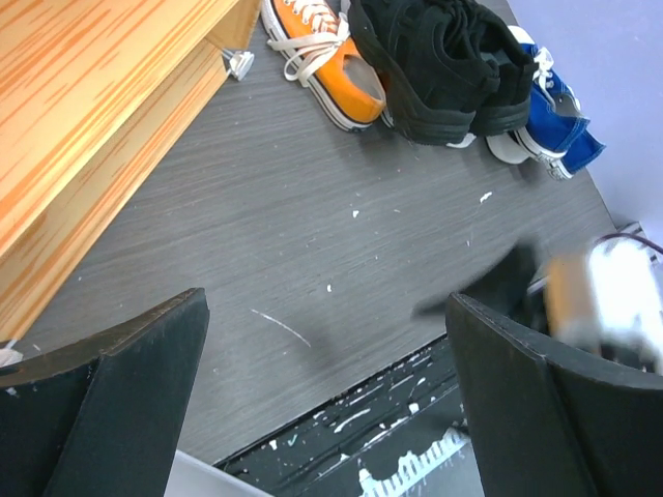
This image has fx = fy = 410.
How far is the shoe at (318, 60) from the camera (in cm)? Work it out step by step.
Physical span ≈ 9.7 cm
Endpoints: (287, 78), (353, 42)
Span in pixels = √((353 - 287)² + (78 - 42)²) = 75 px
Distance = focal length · physical span / span in pixels = 410 · 9.7 / 75 = 53.0 cm
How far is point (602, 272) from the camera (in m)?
0.182
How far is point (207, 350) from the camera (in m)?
0.418
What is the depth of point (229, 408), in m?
0.413
